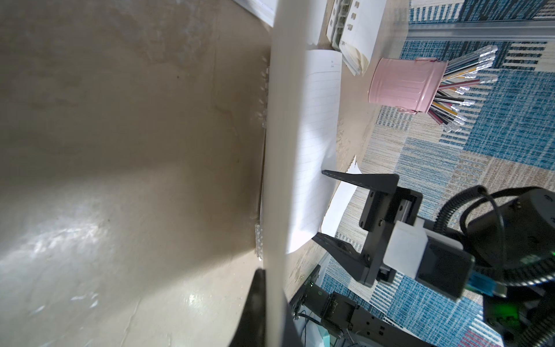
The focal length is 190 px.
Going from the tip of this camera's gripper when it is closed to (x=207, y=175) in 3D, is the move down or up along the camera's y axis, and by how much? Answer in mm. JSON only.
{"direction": "up", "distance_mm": 46}

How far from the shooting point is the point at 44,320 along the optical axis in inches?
3.41

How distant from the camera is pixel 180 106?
0.343 ft

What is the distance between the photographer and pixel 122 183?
0.309 feet

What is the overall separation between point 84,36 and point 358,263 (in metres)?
0.277

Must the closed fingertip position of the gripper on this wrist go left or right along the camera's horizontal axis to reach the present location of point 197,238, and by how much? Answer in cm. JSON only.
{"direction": "left", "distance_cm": 5.4}

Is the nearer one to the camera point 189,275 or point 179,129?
point 179,129

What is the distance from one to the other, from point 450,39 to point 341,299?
2.542ft

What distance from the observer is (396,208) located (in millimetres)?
222

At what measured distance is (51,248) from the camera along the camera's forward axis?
3.17 inches

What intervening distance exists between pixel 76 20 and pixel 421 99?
19.29 inches

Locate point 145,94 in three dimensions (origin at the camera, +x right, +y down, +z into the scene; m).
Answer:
(-0.057, -0.032, 0.090)

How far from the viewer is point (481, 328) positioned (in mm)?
627

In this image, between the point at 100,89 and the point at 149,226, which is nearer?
the point at 100,89

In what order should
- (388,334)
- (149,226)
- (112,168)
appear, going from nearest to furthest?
(112,168), (149,226), (388,334)

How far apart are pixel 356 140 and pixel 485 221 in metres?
0.320

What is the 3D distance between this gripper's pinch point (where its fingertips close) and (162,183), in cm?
7.5

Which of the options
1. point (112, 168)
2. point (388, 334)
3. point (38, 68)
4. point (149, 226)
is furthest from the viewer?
point (388, 334)

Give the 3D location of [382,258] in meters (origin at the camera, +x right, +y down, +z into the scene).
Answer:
(0.125, 0.093, 0.213)

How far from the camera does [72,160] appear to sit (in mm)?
77

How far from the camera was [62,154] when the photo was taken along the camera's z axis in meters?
0.074

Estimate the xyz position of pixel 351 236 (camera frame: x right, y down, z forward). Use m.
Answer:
(0.339, 0.263, 0.795)

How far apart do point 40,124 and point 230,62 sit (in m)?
0.090

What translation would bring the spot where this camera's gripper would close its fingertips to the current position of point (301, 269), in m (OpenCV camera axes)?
(0.079, 0.176, 0.370)

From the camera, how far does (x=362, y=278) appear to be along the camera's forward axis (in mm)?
222

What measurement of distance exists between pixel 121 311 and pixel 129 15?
146 millimetres

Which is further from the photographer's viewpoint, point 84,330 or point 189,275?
point 189,275
